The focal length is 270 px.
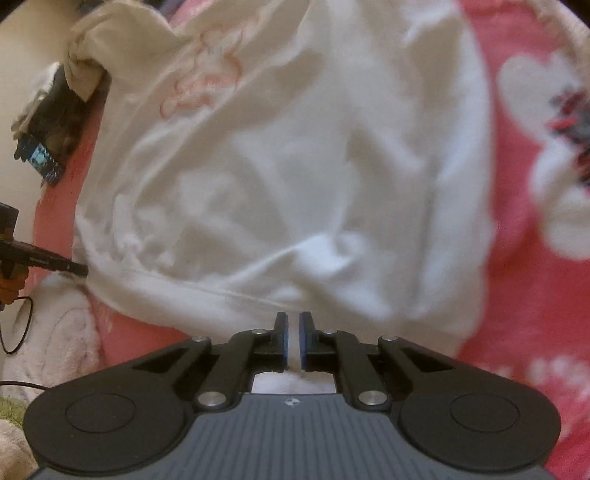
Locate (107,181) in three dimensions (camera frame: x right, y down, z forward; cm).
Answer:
(-27.9, -10.9, 32.6)

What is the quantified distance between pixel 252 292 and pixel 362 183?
12.4 centimetres

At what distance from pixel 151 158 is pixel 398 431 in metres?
0.347

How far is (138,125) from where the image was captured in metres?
0.315

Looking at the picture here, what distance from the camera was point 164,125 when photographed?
288 millimetres

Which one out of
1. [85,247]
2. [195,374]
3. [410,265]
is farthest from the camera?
[85,247]

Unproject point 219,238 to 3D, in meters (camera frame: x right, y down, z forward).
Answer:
(-0.069, -0.015, 0.240)

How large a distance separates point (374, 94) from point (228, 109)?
14.7cm

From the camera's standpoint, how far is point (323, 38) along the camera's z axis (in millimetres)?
223

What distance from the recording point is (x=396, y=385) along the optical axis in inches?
2.83

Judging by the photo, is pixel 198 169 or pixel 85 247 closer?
pixel 198 169

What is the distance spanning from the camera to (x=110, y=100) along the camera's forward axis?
37.0 cm

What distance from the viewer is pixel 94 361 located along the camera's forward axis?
1.037 ft

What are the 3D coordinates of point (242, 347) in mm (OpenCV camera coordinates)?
(-18, 31, 88)

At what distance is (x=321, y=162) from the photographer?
21.3 centimetres

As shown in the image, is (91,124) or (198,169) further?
(91,124)

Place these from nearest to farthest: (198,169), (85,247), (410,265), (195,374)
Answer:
1. (195,374)
2. (410,265)
3. (198,169)
4. (85,247)

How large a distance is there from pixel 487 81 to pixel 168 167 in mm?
336

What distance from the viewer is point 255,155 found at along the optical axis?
23.5 centimetres

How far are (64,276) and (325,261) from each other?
422 mm

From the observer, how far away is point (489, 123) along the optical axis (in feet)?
0.538

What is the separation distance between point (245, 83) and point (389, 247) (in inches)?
8.73
